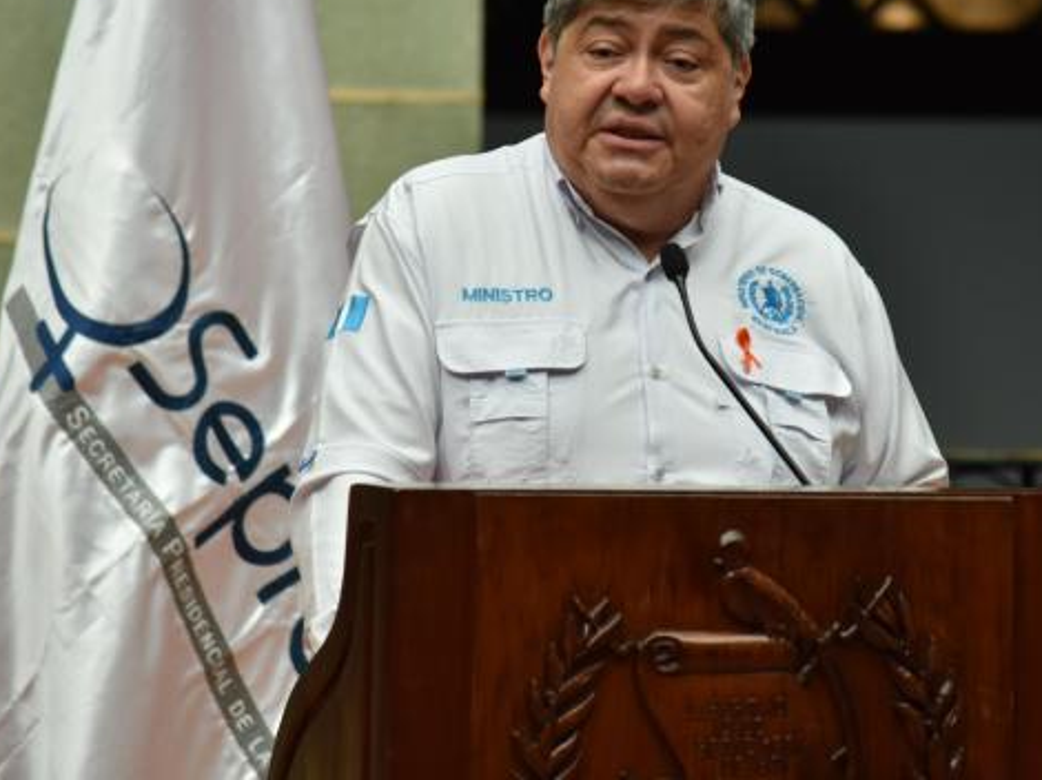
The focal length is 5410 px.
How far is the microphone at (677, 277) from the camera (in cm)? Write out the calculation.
Opposite edges: (668, 242), (801, 485)
True size across the line of sight ≈ 33.6 cm
Size in pixels = √((801 − 668)² + (485 − 242)²) = 277 px
Distance from the camera = focal length × true size / size in pixels = 5410 × 33.6 / 277 = 656.2 cm
